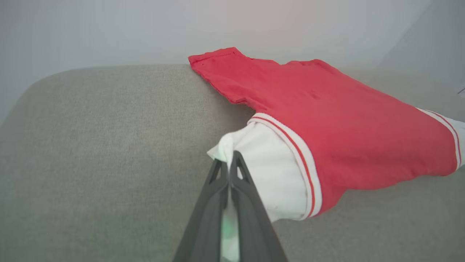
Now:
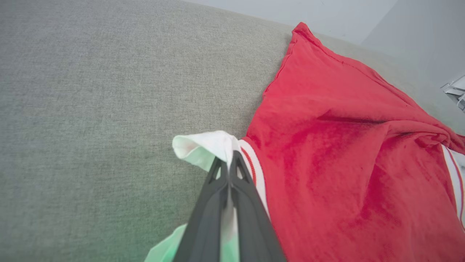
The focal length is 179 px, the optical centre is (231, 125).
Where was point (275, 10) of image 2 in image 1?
[308, 51]
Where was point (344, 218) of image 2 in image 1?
out of view
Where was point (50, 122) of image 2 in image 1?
[171, 225]
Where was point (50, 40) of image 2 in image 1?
[149, 143]
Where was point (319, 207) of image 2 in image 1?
out of view
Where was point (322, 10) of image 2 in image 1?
[353, 45]
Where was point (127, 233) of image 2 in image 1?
out of view
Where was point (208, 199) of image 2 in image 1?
on the gripper
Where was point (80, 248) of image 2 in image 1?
out of view
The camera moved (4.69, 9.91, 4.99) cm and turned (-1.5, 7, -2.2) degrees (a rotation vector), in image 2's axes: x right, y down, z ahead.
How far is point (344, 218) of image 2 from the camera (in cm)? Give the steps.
Match in image 1: out of view, so can't triangulate
Depth: about 14.1 cm
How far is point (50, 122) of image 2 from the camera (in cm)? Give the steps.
Match in image 1: (171, 225)
Lens distortion: too large to triangulate
Depth: about 12.7 cm
